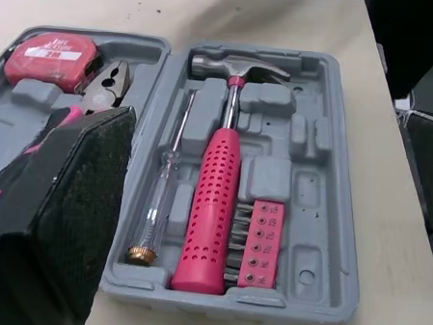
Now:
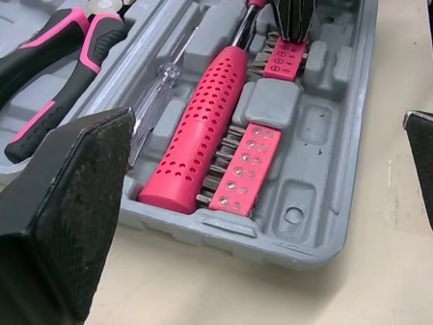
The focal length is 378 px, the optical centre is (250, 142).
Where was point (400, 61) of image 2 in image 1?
[366, 120]
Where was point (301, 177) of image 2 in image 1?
[306, 241]
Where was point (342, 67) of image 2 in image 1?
[323, 136]
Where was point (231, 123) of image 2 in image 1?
[238, 201]
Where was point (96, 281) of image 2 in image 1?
on the gripper
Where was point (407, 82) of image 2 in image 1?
[375, 139]
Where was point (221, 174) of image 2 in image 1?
[239, 251]
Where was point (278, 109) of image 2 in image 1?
[277, 183]
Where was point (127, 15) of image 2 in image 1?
[122, 108]
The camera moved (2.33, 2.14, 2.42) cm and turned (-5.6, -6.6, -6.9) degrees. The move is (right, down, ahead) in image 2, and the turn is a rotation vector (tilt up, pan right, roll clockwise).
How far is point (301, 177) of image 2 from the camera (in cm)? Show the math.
In image 1: (306, 241)
Lens distortion: small
With the camera's turn undone = (306, 241) rotated by (5.6, 6.6, 6.9) degrees = (339, 213)
Parallax in x = 339 - 301 = 38 px
Pixels from centre = 339 - 250 = 89 px
Depth = (focal length * move right - pixels from centre * move ahead) / parallax = (378 * 2.33 - 89 * 2.42) / 38 = (880.74 - 215.38) / 38 = 665.36 / 38 = 17.5 cm
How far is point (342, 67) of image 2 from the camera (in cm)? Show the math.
In image 1: (323, 136)
Lens distortion: small
With the camera's turn undone = (323, 136) rotated by (5.6, 6.6, 6.9) degrees = (372, 110)
Parallax in y = 110 - 67 = 43 px
Pixels from centre = 110 - 142 = -32 px
Depth = (focal length * move down - pixels from centre * move ahead) / parallax = (378 * 2.14 - (-32) * 2.42) / 43 = (808.92 - (-77.44)) / 43 = 886.36 / 43 = 20.6 cm
